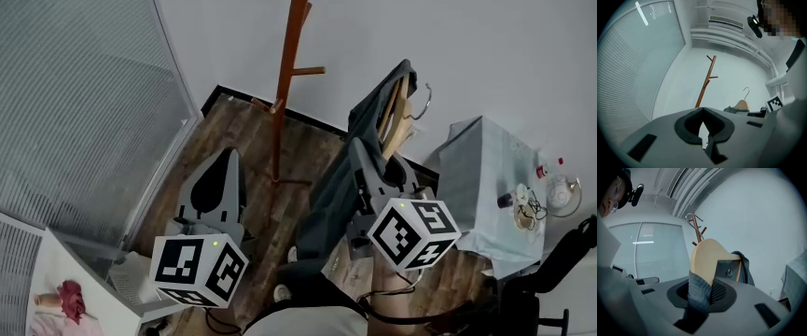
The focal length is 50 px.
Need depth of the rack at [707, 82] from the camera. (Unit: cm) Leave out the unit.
31.3
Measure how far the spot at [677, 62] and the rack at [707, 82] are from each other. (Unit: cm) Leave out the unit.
90.1
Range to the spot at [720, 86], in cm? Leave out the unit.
88.6
